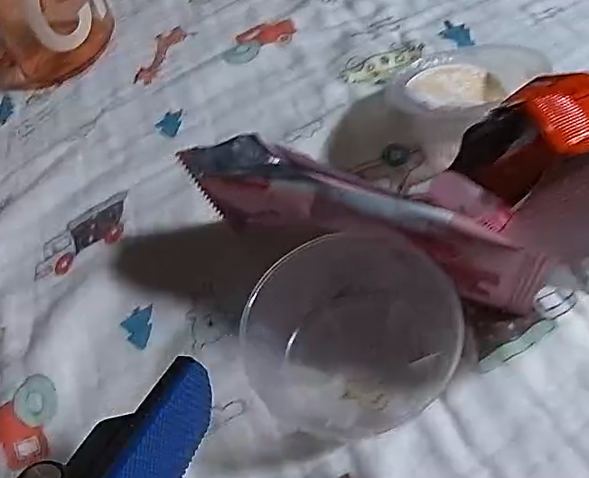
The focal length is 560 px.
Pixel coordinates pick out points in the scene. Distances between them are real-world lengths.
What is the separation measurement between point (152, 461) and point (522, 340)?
0.146m

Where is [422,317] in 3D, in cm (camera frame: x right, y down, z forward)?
(4.2, 2.7, 18.2)

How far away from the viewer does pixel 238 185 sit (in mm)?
176

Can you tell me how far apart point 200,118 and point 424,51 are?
125 mm

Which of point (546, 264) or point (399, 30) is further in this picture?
point (399, 30)

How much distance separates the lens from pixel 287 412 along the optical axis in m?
0.192

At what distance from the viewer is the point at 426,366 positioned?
0.621ft

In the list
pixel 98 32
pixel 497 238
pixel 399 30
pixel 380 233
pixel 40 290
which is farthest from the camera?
pixel 98 32

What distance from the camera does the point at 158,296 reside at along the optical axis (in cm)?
23.3

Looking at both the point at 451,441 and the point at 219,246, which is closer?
the point at 451,441

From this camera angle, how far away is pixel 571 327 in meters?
0.188

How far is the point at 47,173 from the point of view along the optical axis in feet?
0.943

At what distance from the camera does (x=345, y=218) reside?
0.522ft

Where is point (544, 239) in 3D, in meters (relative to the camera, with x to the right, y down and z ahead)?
(0.068, 0.000, 0.141)

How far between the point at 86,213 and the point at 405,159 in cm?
15.8

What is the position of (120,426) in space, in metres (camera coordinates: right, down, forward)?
(-0.033, 0.033, 0.094)

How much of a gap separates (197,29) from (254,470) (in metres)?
0.260

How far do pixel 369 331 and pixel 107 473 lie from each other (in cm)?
12.8

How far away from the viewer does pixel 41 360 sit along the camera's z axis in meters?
0.225

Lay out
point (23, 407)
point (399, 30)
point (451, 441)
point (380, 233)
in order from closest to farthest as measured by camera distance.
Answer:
point (380, 233) < point (451, 441) < point (23, 407) < point (399, 30)

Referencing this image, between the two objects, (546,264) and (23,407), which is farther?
(23,407)

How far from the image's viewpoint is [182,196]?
0.851 ft

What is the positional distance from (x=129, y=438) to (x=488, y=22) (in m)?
0.289
